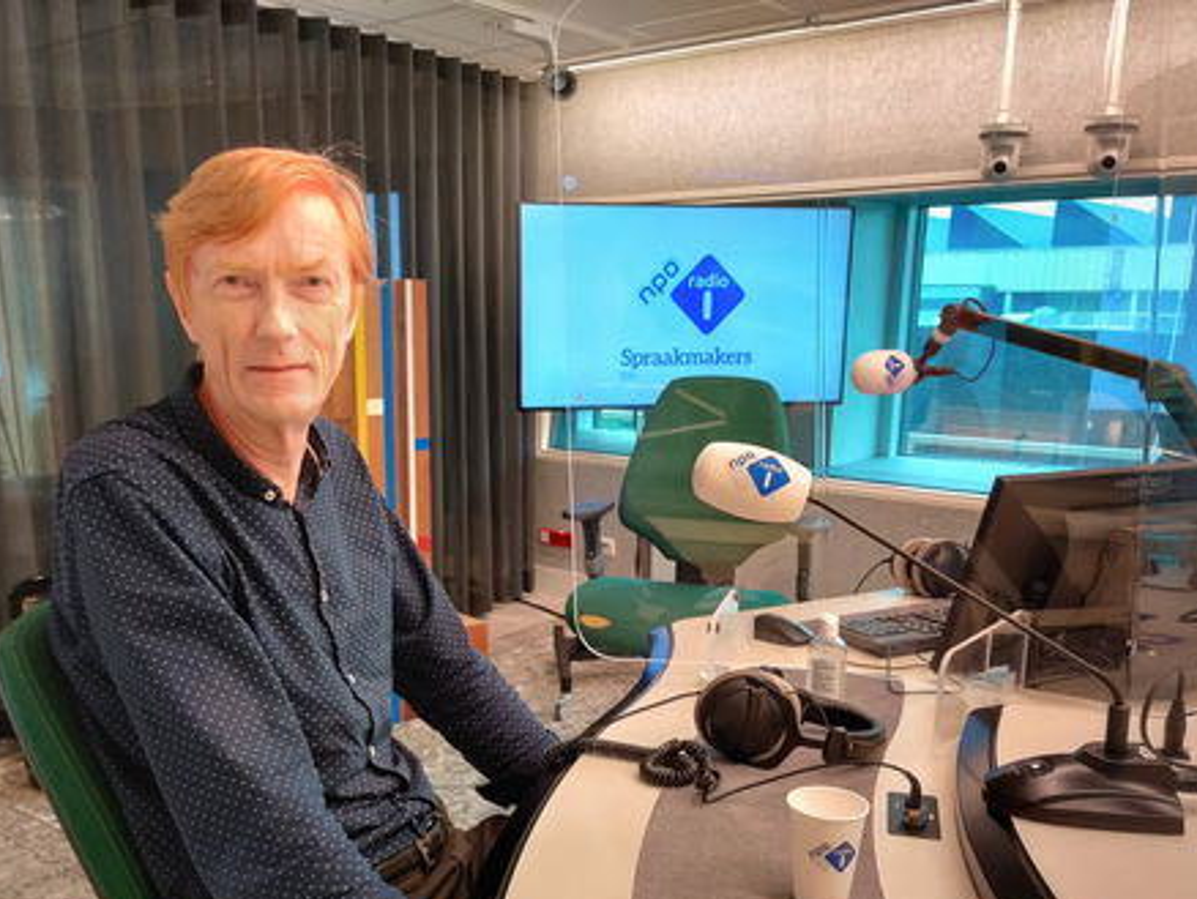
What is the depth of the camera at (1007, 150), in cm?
365.0
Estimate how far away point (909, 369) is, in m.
2.060
